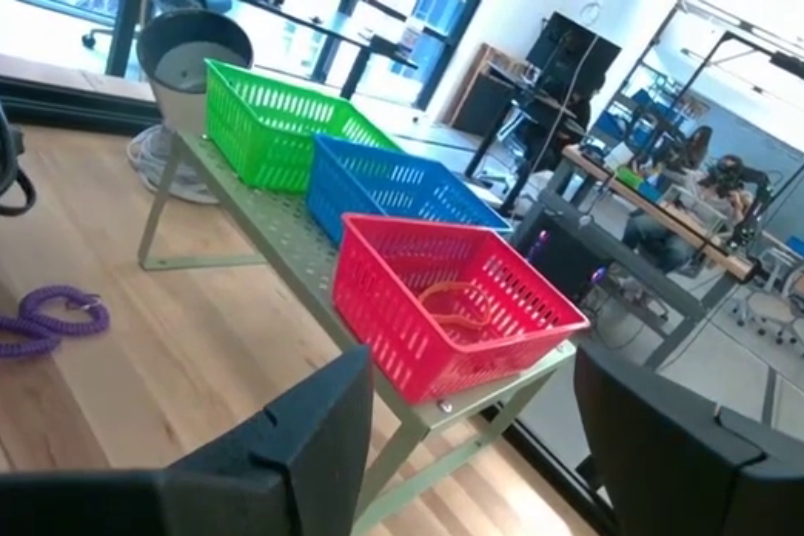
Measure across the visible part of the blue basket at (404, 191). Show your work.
True size: about 15.8 cm
Opposite edges: (310, 186), (492, 210)
Apparent size = sqrt((492 - 310)^2 + (210 - 186)^2) = 184 px
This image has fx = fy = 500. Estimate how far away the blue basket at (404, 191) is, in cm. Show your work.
Depth = focal length * true size / apparent size = 500 * 15.8 / 184 = 42.9 cm
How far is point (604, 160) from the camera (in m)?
3.062
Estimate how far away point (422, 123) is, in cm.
463.9
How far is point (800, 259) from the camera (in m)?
4.077
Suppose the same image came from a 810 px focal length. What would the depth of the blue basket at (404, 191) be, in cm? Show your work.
Depth = focal length * true size / apparent size = 810 * 15.8 / 184 = 69.6 cm
